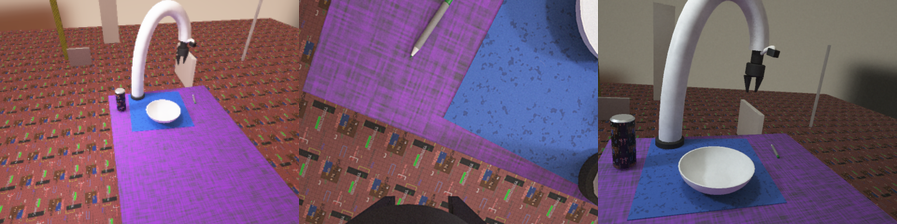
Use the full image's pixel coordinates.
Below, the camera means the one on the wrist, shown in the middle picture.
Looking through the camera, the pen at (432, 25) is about 291 mm away.
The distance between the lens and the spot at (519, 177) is 1105 mm.
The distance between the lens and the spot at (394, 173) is 1049 mm.
